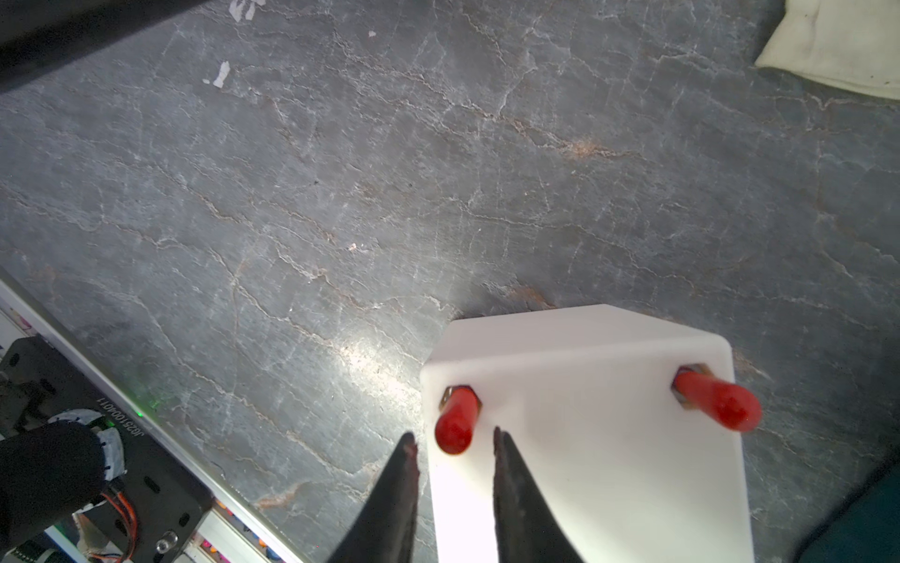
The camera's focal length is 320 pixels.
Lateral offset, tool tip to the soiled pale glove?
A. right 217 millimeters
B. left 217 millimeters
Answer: A
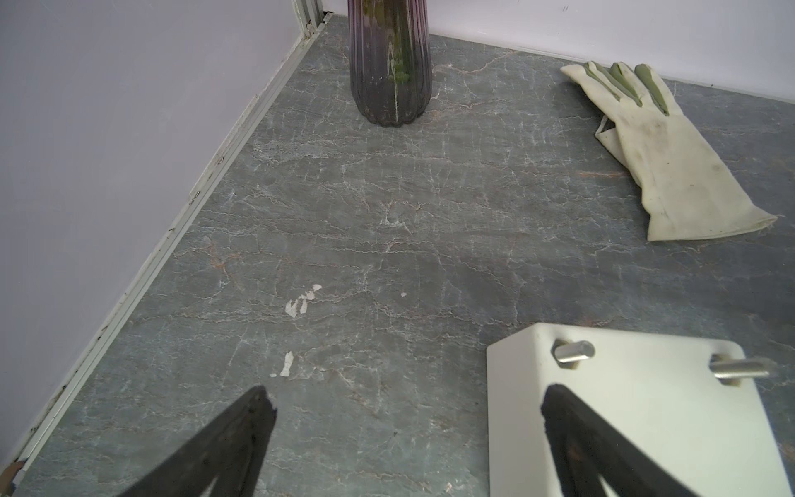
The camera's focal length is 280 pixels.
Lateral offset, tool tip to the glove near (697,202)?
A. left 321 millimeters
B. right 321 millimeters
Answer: B
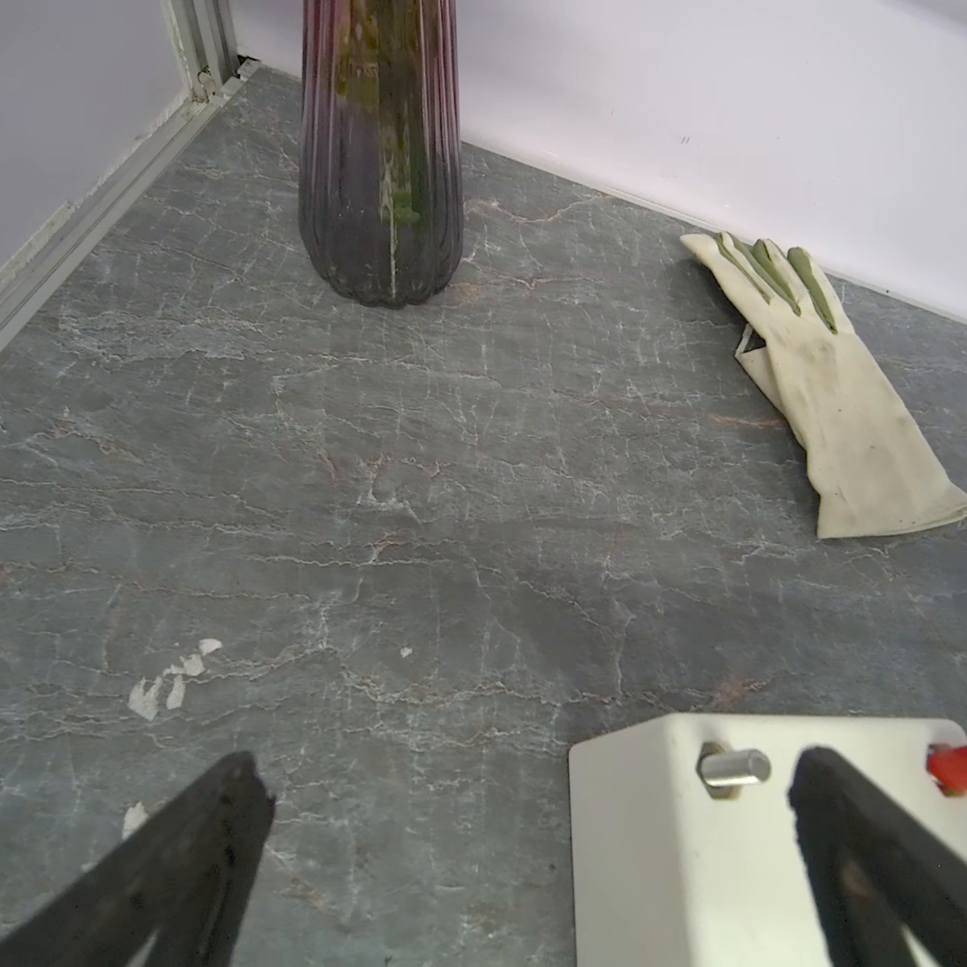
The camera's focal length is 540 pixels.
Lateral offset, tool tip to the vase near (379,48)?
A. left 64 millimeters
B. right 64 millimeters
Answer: A
